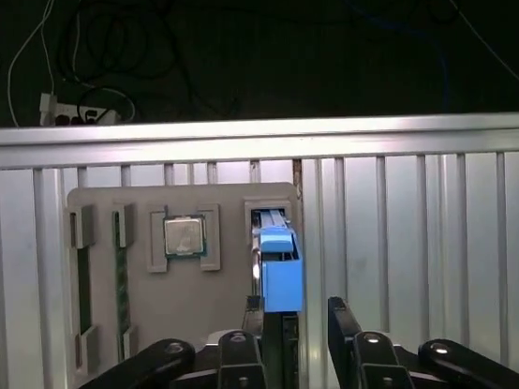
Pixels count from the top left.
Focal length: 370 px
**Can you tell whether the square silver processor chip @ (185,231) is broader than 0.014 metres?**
yes

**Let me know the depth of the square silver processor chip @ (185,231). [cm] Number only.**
32.1

